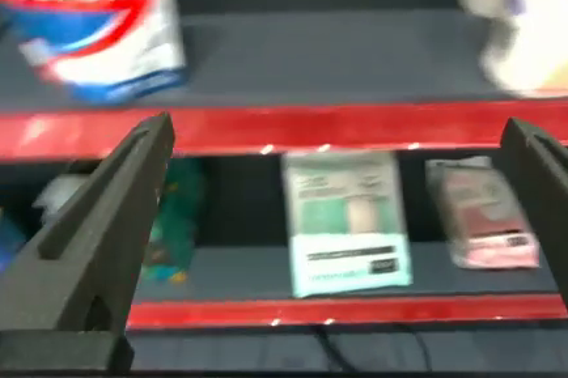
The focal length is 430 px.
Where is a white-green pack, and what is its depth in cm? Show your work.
Location: (351, 255)
Endpoints: (289, 225), (402, 216)
Apparent size = sqrt((402 - 289)**2 + (225 - 216)**2) = 113 px
True size ~ 16.7 cm
Distance from the camera = focal length * true size / apparent size = 430 * 16.7 / 113 = 63.5 cm
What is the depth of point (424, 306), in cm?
63.1
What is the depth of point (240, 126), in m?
0.349
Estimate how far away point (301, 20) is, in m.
0.421
